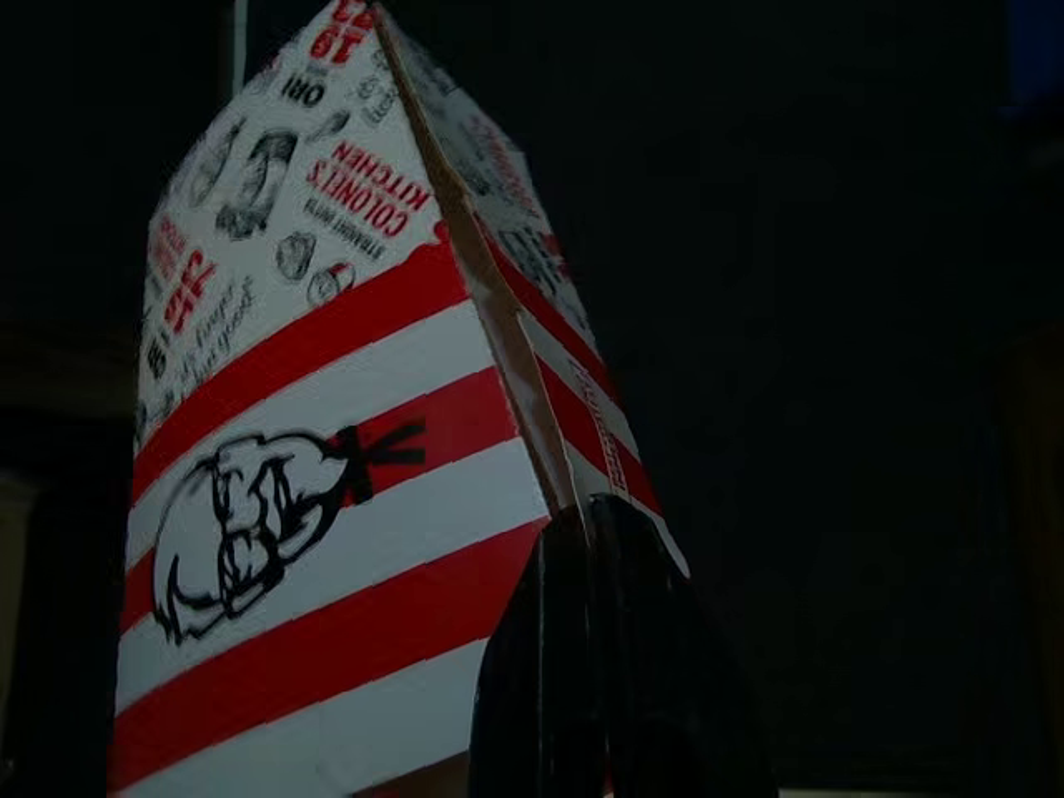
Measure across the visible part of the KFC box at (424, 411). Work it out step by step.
Physical size ≈ 12.5 cm
Edge pixels: (140, 390), (628, 426)
Apparent size = √((628 − 140)² + (426 − 390)²) = 489 px
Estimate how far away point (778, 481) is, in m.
0.511
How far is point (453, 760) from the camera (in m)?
0.100
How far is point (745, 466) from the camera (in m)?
0.518
